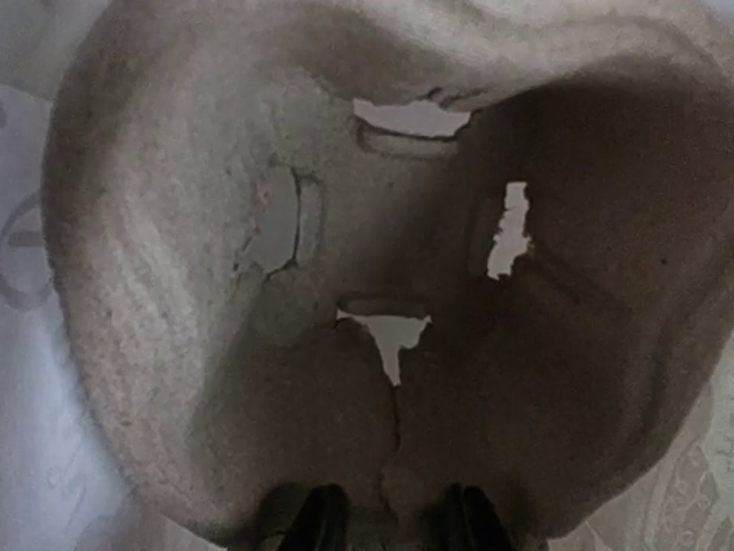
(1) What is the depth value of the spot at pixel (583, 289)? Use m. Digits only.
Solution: 0.107
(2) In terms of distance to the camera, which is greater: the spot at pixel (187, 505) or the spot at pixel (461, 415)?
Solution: spot at pixel (461, 415)
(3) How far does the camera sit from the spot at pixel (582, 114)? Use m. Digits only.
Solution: 0.098
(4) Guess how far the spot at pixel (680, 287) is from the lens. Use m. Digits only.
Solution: 0.088
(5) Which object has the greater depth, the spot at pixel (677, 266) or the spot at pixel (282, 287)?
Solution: spot at pixel (282, 287)
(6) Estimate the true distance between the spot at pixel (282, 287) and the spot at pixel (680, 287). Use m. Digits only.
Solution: 0.085
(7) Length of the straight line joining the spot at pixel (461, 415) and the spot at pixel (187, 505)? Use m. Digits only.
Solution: 0.064
